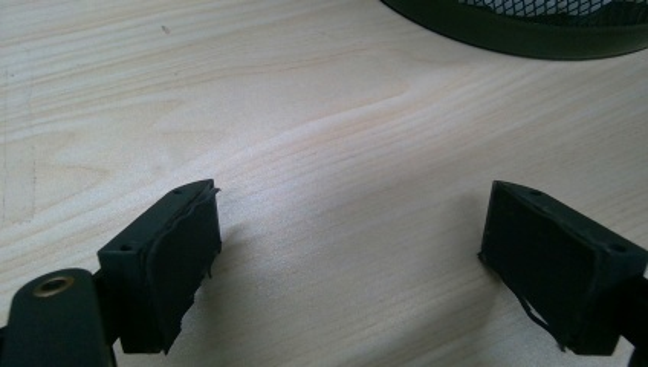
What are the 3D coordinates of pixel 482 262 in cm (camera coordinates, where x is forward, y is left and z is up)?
(11.0, -5.3, -2.6)

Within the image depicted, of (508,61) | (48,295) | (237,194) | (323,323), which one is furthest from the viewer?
(508,61)

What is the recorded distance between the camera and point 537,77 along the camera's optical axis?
0.15 m

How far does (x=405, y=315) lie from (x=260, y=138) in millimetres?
84

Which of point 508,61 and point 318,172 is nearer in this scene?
point 318,172

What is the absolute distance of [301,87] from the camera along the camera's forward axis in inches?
5.73

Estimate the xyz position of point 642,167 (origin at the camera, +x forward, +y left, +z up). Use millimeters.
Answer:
(126, -122, 6)

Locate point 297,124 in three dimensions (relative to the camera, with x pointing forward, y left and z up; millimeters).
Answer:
(136, 11, 24)

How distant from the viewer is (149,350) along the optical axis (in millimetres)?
64

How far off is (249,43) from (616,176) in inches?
6.45

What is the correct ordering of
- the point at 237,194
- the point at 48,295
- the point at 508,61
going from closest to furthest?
1. the point at 48,295
2. the point at 237,194
3. the point at 508,61

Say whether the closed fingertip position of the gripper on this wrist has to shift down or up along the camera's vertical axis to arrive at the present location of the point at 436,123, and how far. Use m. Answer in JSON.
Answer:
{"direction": "up", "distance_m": 0.032}

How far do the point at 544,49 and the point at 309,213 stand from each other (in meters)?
0.13

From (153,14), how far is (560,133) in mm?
199

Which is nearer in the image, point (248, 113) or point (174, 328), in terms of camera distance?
point (174, 328)

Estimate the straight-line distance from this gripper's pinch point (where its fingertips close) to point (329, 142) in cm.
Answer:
3.1

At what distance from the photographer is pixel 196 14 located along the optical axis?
6.65 inches

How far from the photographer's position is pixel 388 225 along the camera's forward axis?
0.12m

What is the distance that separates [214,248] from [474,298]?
8.1 centimetres

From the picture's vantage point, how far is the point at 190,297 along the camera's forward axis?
76 millimetres

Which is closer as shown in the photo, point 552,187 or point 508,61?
point 552,187

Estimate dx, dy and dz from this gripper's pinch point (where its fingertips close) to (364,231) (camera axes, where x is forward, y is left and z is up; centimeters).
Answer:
(0.2, -0.4, -0.9)

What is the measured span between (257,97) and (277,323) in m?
0.09

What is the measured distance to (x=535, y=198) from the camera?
8.1 centimetres

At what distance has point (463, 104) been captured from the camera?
14.1 cm

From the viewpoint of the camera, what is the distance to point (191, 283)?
3.00 inches

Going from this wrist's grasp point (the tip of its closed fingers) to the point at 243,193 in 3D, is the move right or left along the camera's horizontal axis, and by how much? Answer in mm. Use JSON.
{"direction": "left", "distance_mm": 39}
